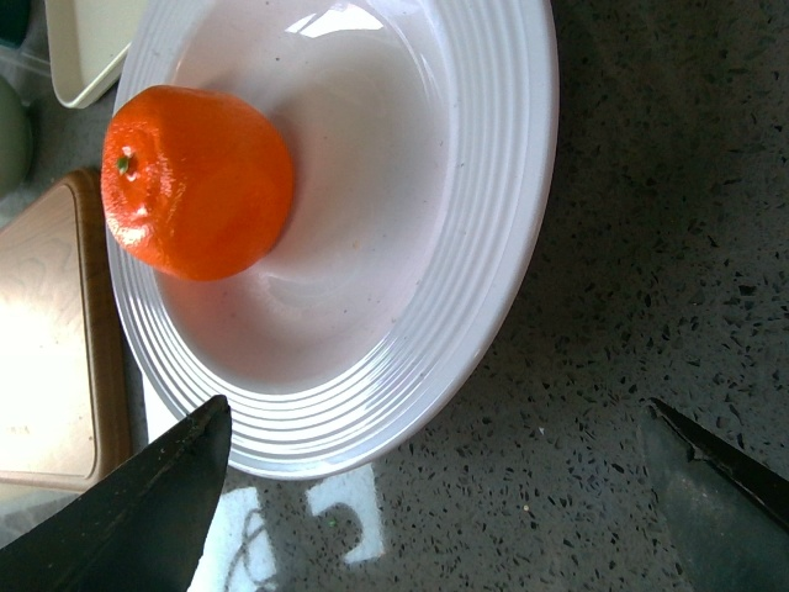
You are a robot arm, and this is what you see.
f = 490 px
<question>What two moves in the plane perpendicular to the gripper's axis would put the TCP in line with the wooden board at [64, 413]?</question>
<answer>23.4 centimetres to the left, 16.2 centimetres down</answer>
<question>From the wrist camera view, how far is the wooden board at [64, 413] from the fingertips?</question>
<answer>33.3 centimetres</answer>
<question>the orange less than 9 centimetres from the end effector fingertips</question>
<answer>no</answer>
